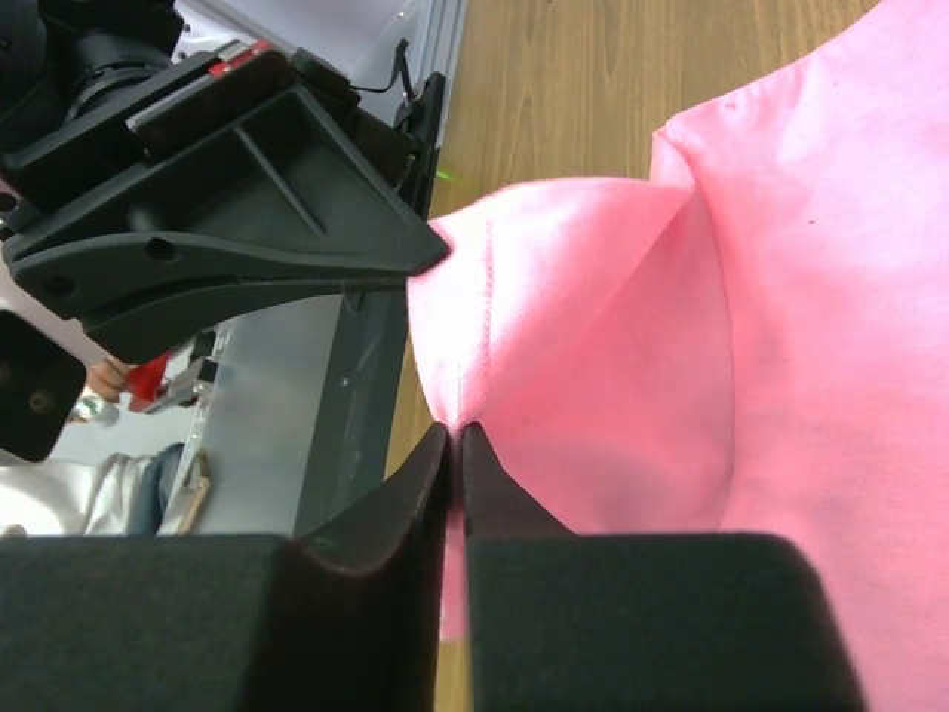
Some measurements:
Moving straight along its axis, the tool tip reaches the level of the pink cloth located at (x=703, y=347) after 54 mm.
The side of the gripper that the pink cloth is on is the right.
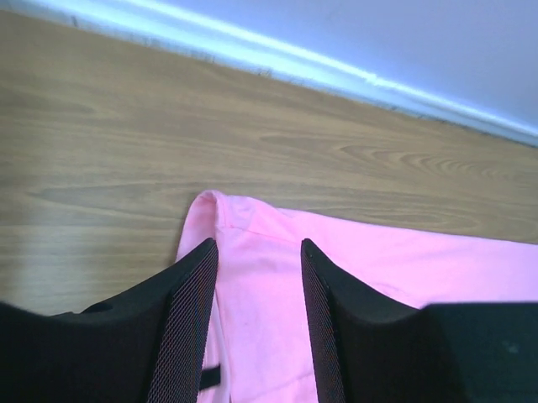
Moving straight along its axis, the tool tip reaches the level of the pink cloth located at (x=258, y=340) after 9 mm.
